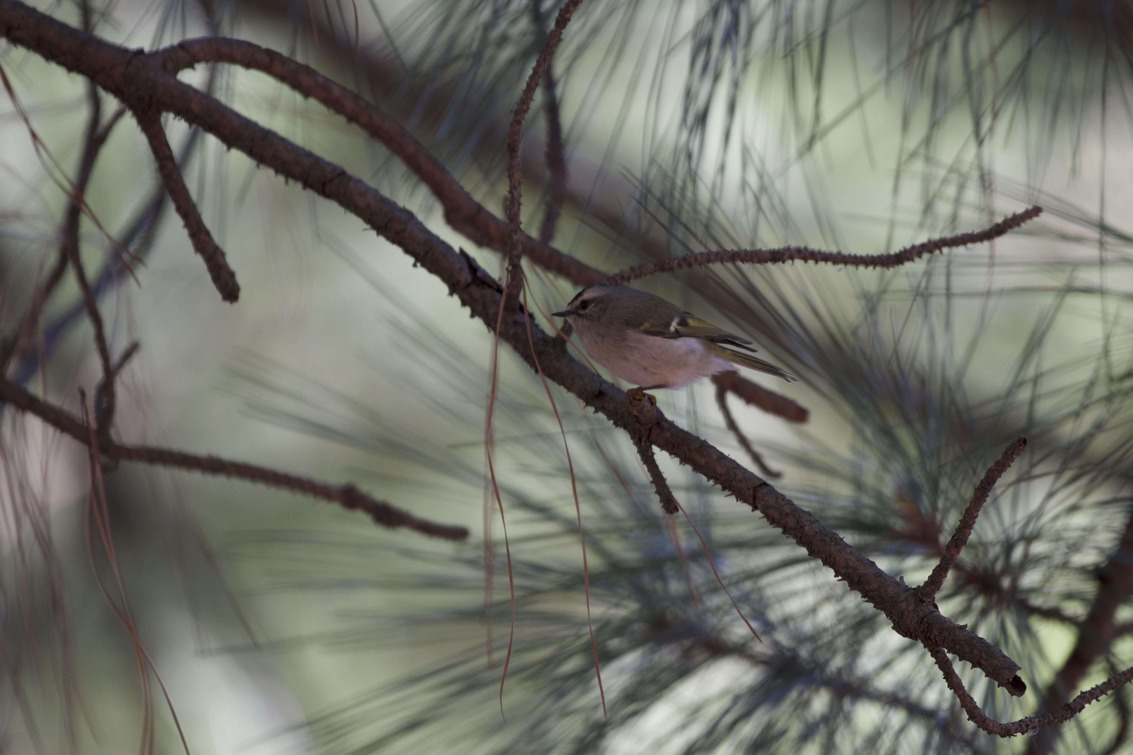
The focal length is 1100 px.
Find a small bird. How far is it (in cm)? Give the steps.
Position in the image: (655, 339)
Opposite edges: (553, 314), (795, 379)
Span in pixels = sqrt((795 - 553)**2 + (379 - 314)**2) = 251 px
Actual span ~ 9.0 cm
Distance from the camera = focal length * actual span / span in pixels = 1100 * 9.0 / 251 = 39.4 cm
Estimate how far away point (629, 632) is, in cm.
41.9
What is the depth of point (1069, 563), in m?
0.35
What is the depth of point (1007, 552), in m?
0.35
